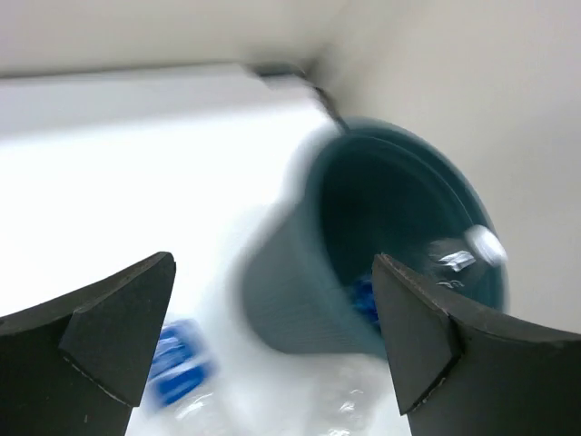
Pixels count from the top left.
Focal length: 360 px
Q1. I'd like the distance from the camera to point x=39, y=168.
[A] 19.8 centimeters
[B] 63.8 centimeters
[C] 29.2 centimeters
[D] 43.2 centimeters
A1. [D]

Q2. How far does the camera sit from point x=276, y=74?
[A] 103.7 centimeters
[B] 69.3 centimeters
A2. [B]

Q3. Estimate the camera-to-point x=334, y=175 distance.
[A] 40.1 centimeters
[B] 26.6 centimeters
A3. [A]

